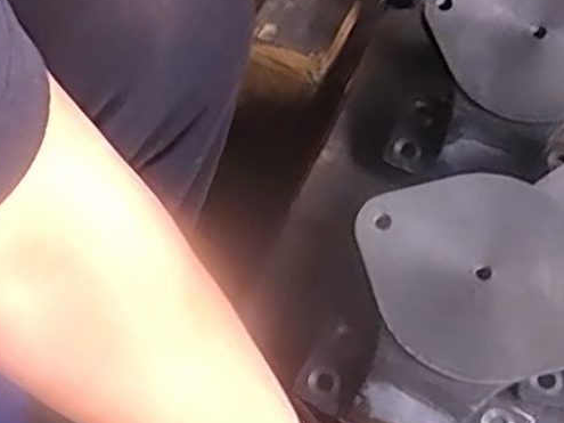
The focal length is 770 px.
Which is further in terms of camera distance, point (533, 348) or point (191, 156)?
point (533, 348)

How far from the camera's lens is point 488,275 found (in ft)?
1.698

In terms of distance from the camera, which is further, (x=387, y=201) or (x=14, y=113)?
(x=387, y=201)

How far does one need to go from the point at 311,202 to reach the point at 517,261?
17.3cm

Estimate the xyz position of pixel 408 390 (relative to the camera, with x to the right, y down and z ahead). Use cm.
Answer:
(8.1, 11.7, 51.2)

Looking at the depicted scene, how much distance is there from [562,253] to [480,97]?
14.7cm

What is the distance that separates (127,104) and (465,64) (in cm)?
40.3

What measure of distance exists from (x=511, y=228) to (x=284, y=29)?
28.4 cm

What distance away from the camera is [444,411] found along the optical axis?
0.509 metres

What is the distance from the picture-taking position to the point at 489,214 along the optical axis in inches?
20.58

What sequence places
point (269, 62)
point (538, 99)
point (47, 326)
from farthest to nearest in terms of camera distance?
point (269, 62), point (538, 99), point (47, 326)

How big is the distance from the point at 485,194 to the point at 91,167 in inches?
13.38

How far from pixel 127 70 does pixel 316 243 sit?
15.22 inches

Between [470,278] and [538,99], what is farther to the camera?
[538,99]

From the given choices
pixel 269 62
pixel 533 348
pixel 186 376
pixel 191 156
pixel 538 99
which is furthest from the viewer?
pixel 269 62

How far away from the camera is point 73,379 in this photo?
268 mm

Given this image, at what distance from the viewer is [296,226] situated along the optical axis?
0.631 metres

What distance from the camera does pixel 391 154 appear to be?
0.634 metres

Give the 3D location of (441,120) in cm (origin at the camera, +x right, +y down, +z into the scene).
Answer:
(12.4, -7.2, 63.0)

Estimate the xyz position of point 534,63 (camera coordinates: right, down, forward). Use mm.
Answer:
(186, -110, 605)

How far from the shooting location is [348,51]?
2.765ft

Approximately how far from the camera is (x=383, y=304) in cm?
51.4

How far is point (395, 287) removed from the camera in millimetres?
515
